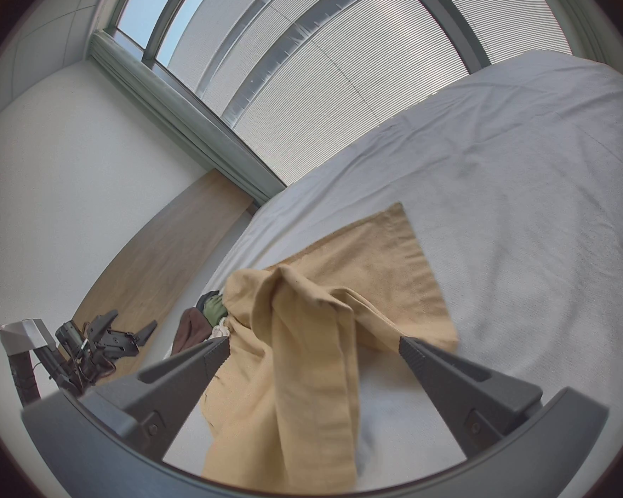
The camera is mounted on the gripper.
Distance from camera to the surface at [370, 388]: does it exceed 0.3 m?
no
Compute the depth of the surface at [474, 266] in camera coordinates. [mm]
127
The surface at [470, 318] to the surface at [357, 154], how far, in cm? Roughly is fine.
62
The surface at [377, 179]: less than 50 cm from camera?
yes
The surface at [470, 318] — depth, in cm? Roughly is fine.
11
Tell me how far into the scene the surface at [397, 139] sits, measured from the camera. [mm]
438
